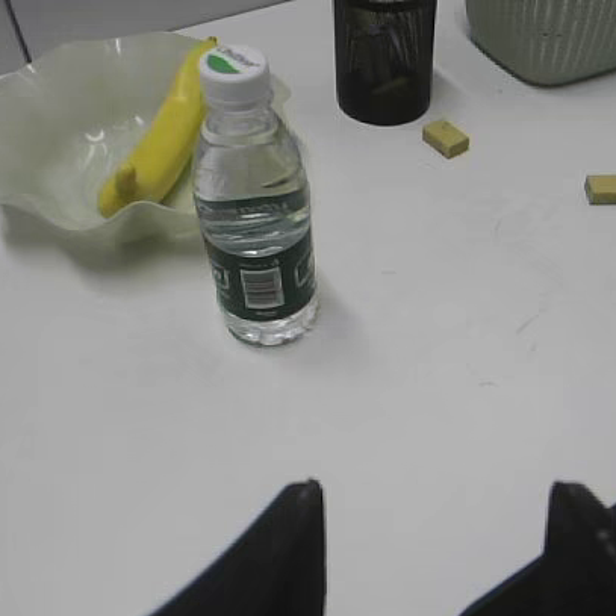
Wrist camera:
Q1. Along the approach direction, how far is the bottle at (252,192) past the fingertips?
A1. About 10 inches along the axis.

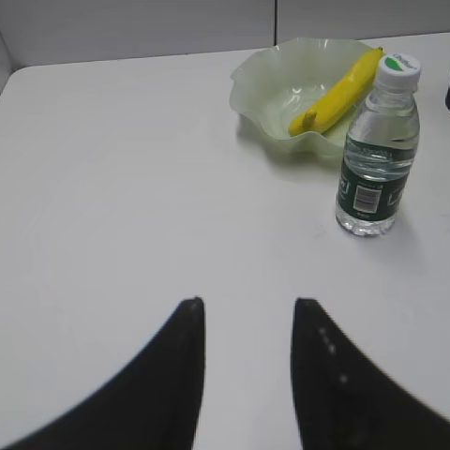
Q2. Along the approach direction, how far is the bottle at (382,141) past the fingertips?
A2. About 10 inches along the axis.

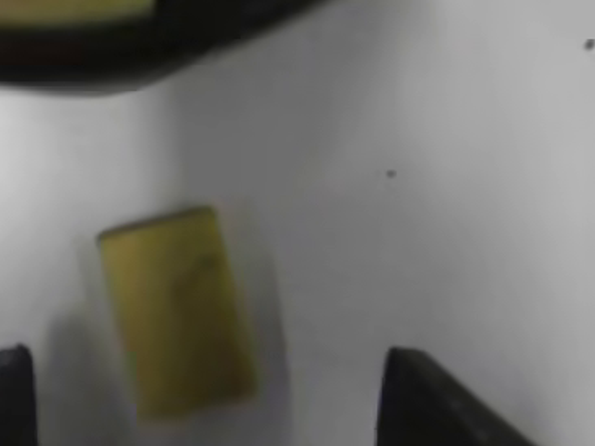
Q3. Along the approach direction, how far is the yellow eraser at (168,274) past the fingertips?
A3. About 1 inch along the axis.

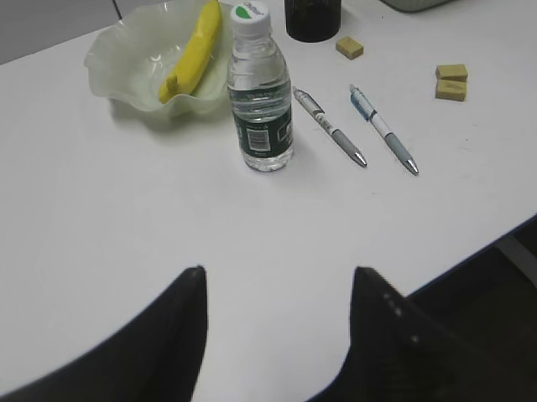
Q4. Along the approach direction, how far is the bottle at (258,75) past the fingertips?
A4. About 10 inches along the axis.

